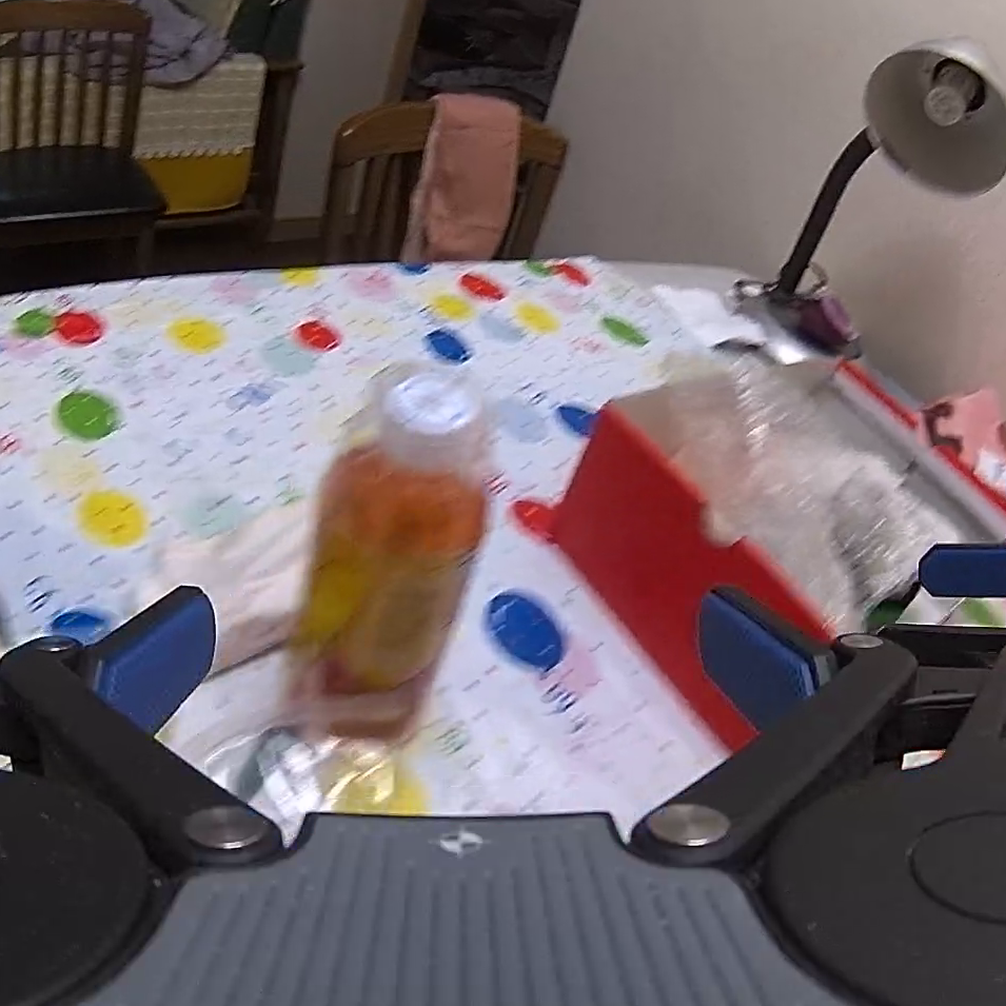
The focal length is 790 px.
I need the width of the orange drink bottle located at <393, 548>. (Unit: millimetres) Approximately 58 mm
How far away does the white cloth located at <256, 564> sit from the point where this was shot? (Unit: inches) Approximately 14.4 in
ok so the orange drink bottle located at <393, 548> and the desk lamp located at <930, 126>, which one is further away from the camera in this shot The desk lamp
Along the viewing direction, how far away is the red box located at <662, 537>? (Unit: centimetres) Approximately 40.1 cm
